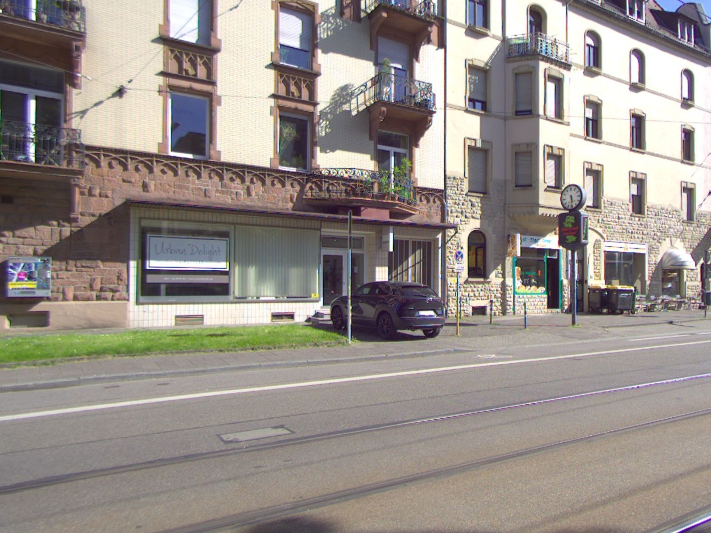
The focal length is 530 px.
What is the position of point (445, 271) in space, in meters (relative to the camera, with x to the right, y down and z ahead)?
(3.75, 0.18, 21.59)

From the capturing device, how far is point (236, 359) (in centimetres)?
1042

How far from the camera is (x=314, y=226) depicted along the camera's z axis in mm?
19139

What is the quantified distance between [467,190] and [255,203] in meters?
9.47

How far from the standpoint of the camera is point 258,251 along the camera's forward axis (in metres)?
18.1

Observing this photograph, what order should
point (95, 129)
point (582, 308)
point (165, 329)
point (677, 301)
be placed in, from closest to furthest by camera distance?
point (165, 329) < point (95, 129) < point (582, 308) < point (677, 301)

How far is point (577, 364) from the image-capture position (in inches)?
364

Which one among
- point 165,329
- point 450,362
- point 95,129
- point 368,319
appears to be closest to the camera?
point 450,362

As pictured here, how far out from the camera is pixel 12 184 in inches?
594

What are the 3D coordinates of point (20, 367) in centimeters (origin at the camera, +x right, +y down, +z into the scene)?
(-555, 163, 941)

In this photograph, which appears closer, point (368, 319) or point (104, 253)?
point (368, 319)

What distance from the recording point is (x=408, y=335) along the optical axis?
45.8 ft

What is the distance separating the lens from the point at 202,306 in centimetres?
1713

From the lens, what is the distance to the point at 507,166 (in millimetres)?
22942

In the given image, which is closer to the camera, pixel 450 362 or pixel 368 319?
pixel 450 362

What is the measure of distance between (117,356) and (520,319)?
13.5 m

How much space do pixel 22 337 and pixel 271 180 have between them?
8.74 m

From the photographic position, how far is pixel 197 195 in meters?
17.1

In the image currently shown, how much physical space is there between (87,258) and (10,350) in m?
6.03

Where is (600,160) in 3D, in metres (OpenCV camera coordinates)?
(12.82, -5.32, 26.33)

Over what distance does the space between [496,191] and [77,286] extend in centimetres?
1619

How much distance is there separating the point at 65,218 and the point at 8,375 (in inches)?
312

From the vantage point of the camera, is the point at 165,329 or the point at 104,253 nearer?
the point at 165,329
